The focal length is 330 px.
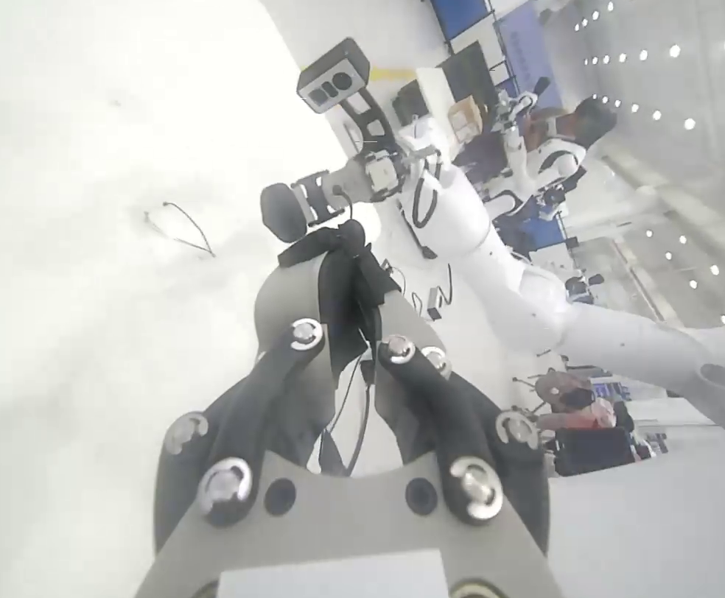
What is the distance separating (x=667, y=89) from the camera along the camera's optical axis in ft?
15.199

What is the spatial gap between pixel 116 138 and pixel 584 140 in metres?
2.598

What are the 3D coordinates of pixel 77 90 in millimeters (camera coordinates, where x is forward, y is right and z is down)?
(334, -312, -230)

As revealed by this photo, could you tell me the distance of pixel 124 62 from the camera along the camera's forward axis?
1.248ft

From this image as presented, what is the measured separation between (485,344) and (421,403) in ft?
11.905

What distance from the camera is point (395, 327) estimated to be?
101 mm

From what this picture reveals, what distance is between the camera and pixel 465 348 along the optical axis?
2938mm

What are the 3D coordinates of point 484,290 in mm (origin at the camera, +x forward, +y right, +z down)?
(502, 186, -17)

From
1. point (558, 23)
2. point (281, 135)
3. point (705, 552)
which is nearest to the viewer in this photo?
point (705, 552)

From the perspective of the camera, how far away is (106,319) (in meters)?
0.328

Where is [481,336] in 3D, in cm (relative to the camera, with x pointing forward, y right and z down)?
(340.4, 121.0, 35.1)

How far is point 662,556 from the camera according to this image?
1.020ft

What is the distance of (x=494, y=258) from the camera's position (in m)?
0.474

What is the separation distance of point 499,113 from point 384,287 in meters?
2.701

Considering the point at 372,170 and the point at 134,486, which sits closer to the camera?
the point at 372,170

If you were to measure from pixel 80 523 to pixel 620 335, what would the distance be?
636 mm

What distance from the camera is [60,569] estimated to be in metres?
0.281

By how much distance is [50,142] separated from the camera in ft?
1.015

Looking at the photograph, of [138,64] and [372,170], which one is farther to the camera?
[138,64]

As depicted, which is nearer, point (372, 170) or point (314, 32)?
point (372, 170)

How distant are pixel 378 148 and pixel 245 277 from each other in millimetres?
262

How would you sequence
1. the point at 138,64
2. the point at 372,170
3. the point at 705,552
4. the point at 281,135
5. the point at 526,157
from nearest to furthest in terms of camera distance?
1. the point at 372,170
2. the point at 705,552
3. the point at 138,64
4. the point at 281,135
5. the point at 526,157

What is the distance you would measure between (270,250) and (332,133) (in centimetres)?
41.3
